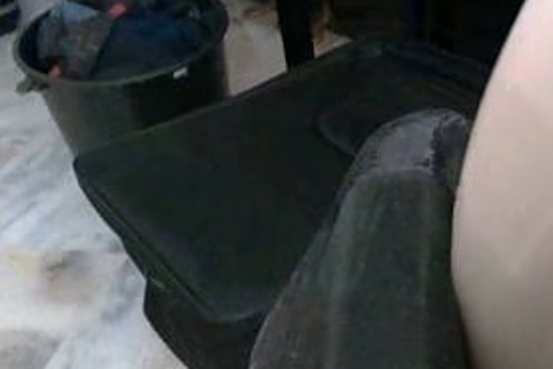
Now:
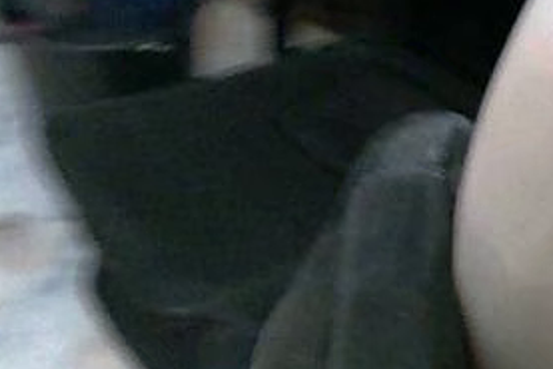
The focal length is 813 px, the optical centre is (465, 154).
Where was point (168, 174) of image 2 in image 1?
[209, 192]
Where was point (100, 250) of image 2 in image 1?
[144, 273]
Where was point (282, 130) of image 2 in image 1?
[313, 136]
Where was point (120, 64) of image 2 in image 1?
[154, 94]
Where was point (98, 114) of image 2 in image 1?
[138, 144]
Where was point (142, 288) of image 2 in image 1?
[197, 302]
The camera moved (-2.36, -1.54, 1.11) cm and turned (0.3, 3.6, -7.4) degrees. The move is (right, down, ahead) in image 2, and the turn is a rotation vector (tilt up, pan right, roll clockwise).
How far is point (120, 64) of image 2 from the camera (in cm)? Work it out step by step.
Match in image 1: (154, 94)
Lens distortion: small
With the camera's turn undone = (154, 94) rotated by (-0.3, -3.6, 7.4) degrees = (105, 53)
Disparity in x = 105 − 120 = -15 px
Pixels from centre = 105 − 465 = -360 px
Depth = (focal length × move right − pixels from centre × move ahead) / disparity = (813 × (-2.36) − (-360) × 1.11) / (-15) = (-1918.68 − (-399.6)) / (-15) = -1519.08 / (-15) = 101.3 cm
